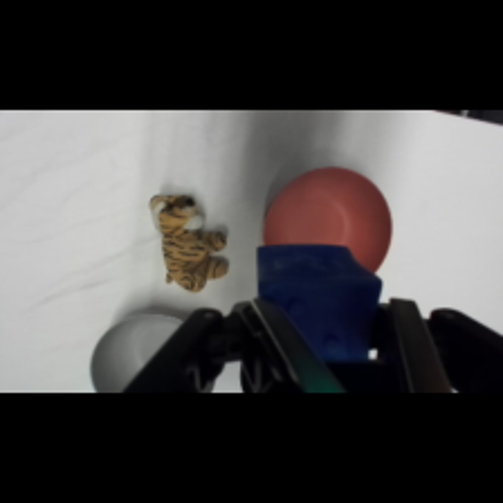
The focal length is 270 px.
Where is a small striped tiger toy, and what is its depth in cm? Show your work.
Pixel: (189, 263)
Opposite edges: (182, 197), (202, 287)
Span in the image = √((202 − 182)² + (287 − 197)²) = 92 px
True span ≈ 12.4 cm
Depth = focal length × true span / span in the image = 270 × 12.4 / 92 = 36.4 cm
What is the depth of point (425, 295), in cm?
46.1
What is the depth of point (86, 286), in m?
0.420
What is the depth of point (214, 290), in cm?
43.4
